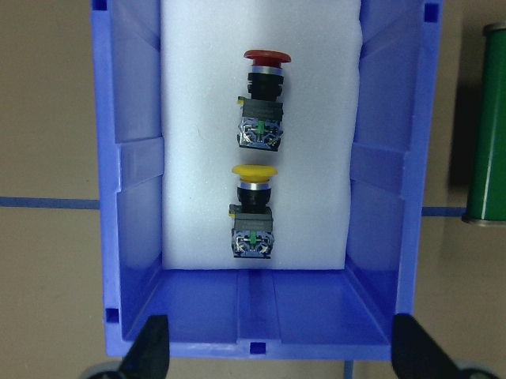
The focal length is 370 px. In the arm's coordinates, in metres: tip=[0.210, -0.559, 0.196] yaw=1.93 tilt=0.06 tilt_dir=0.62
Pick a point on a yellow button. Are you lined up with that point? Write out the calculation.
Yellow button: at (253, 213)
Spot straight below the gripper: (267, 230)
Error right in the picture ~ -0.011 m
Error up in the picture ~ 0.013 m
Picture right, in the arm's axes = (cos(yaw), sin(yaw)) = (cos(1.93), sin(1.93)) = (-0.352, 0.936)
Picture up, in the arm's axes = (-sin(yaw), cos(yaw)) = (-0.936, -0.352)
Move = error right * picture right + error up * picture up = -0.011 * (-0.352, 0.936) + 0.013 * (-0.936, -0.352) = (-0.008, -0.015) m
Goal = tip + move = (0.210, -0.559) + (-0.008, -0.015) = (0.202, -0.574) m
Length of the move = sqrt((-0.008)**2 + (-0.015)**2) = 0.017 m
Lined up (within 0.02 m)? 0.017 < 0.02, so yes
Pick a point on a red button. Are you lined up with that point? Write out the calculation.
Red button: at (261, 99)
Spot straight below the gripper: (267, 230)
Error right in the picture ~ -0.005 m
Error up in the picture ~ 0.107 m
Picture right, in the arm's axes = (cos(yaw), sin(yaw)) = (cos(1.93), sin(1.93)) = (-0.352, 0.936)
Picture up, in the arm's axes = (-sin(yaw), cos(yaw)) = (-0.936, -0.352)
Move = error right * picture right + error up * picture up = -0.005 * (-0.352, 0.936) + 0.107 * (-0.936, -0.352) = (-0.098, -0.042) m
Goal = tip + move = (0.210, -0.559) + (-0.098, -0.042) = (0.112, -0.601) m
Length of the move = sqrt((-0.098)**2 + (-0.042)**2) = 0.107 m
Lined up (within 0.02 m)? 0.107 >= 0.02, so no
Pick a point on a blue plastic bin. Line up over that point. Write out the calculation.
Blue plastic bin: at (130, 159)
Spot straight below the gripper: (267, 230)
Error right in the picture ~ -0.096 m
Error up in the picture ~ 0.064 m
Picture right, in the arm's axes = (cos(yaw), sin(yaw)) = (cos(1.93), sin(1.93)) = (-0.352, 0.936)
Picture up, in the arm's axes = (-sin(yaw), cos(yaw)) = (-0.936, -0.352)
Move = error right * picture right + error up * picture up = -0.096 * (-0.352, 0.936) + 0.064 * (-0.936, -0.352) = (-0.026, -0.112) m
Goal = tip + move = (0.210, -0.559) + (-0.026, -0.112) = (0.184, -0.671) m
Length of the move = sqrt((-0.026)**2 + (-0.112)**2) = 0.115 m
Lined up before moving (within 0.02 m)? 0.115 >= 0.02, so no
